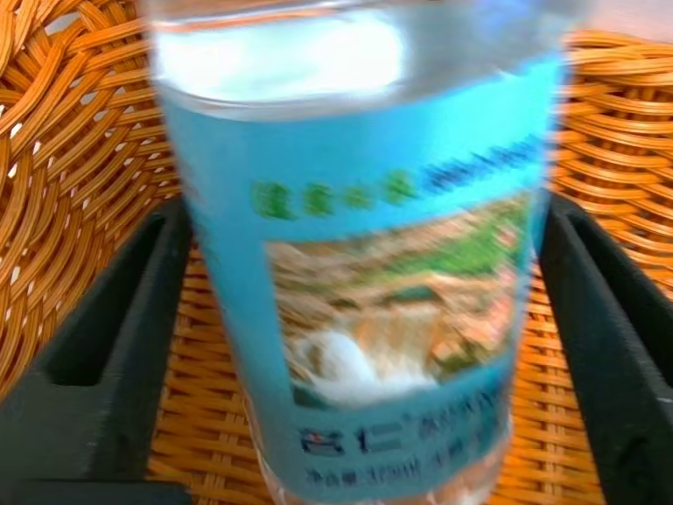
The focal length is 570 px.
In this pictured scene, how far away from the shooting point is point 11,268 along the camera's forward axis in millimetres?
133

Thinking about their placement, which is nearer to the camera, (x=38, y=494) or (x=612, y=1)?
(x=38, y=494)

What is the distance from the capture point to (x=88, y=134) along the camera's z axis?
14.9 cm

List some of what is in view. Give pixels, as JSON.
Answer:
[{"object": "bottle", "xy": [357, 249]}]

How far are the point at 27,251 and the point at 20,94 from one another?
0.125 feet

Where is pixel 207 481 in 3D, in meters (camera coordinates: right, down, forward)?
(-0.038, 0.067, 0.167)

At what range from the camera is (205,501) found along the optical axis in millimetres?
165

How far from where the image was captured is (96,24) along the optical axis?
14.0 cm

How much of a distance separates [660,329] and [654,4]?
0.089m

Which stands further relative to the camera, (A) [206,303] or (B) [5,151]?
(A) [206,303]

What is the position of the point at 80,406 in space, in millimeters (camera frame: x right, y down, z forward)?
(-35, 21, 76)

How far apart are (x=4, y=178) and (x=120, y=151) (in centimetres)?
3.7

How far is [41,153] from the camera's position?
0.137 meters

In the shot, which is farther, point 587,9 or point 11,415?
point 587,9

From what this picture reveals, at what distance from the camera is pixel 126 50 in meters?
0.147

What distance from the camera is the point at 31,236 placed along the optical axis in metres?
0.138

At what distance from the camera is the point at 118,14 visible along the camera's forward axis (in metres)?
0.141
